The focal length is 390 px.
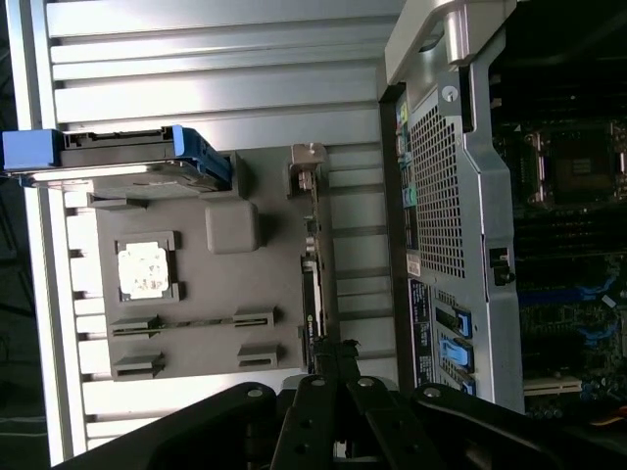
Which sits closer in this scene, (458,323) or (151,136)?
(151,136)

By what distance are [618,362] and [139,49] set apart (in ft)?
1.756

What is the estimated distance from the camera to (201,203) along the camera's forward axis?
355mm

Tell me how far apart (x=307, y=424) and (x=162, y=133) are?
0.579ft

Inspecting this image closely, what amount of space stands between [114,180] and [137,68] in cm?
18.5

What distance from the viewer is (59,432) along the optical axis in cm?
36.1

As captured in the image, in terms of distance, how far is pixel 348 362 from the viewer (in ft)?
0.434

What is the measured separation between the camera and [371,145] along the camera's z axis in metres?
0.364

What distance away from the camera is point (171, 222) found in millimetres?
354

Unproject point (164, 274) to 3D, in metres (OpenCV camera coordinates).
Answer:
(-0.131, 0.031, 0.341)

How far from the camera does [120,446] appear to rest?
3.06 inches

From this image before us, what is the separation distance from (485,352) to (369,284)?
0.167 meters

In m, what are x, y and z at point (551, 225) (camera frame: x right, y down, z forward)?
(0.217, -0.013, 0.348)

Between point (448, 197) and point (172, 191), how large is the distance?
0.204 metres

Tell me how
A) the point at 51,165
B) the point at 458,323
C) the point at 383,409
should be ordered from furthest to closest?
the point at 458,323, the point at 51,165, the point at 383,409

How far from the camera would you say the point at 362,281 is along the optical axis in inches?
14.43

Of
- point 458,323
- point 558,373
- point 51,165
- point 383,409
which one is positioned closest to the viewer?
point 383,409

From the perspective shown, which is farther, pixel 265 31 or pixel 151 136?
pixel 265 31

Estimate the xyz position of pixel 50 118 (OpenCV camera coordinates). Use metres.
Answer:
(-0.246, -0.114, 0.358)

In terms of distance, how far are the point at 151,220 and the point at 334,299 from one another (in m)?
0.185

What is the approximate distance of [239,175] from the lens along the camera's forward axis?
32.7cm

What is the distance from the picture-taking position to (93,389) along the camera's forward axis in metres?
0.366

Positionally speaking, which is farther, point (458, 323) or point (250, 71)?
point (250, 71)
